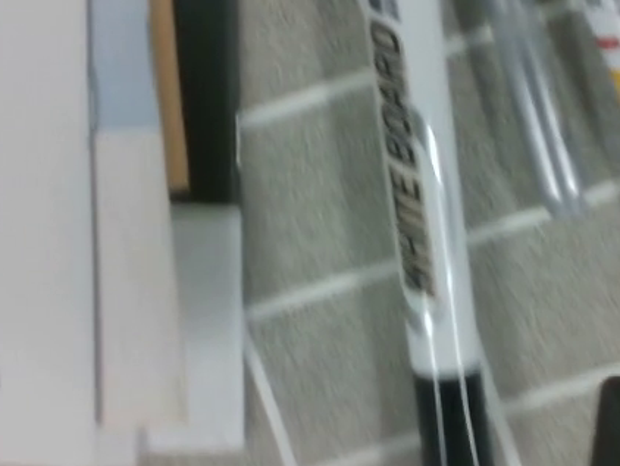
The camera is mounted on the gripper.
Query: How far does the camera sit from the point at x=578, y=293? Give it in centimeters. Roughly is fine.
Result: 19 centimeters
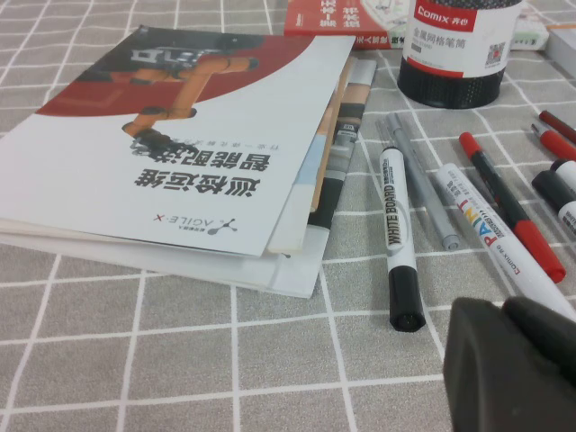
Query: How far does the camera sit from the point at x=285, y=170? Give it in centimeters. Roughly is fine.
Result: 34 centimeters
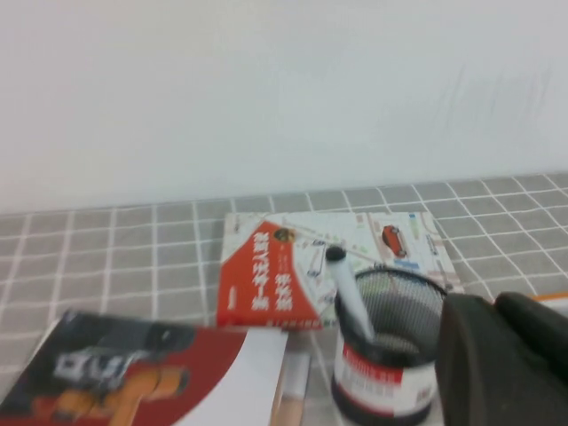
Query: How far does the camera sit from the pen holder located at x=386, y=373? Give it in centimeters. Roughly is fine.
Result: 39 centimeters
